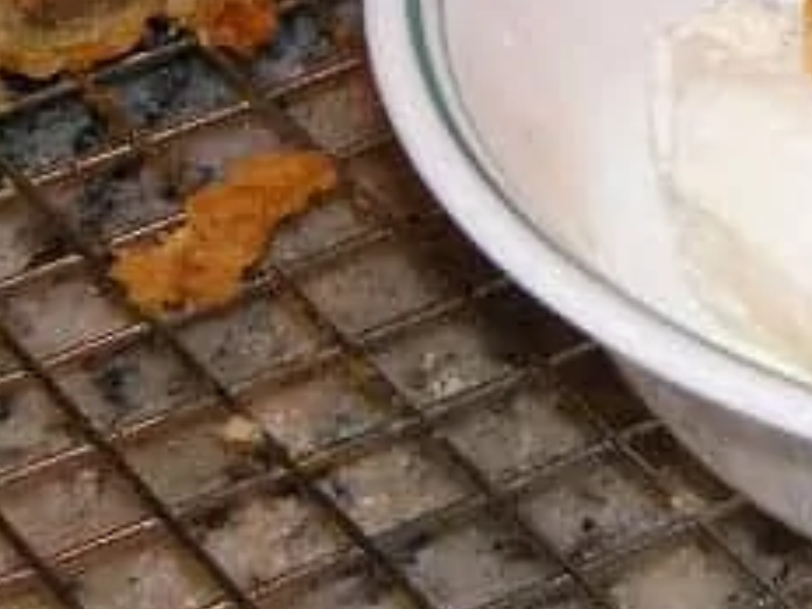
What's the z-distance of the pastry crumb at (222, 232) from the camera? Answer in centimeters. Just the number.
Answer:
57.0
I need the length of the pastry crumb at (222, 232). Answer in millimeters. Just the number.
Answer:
27
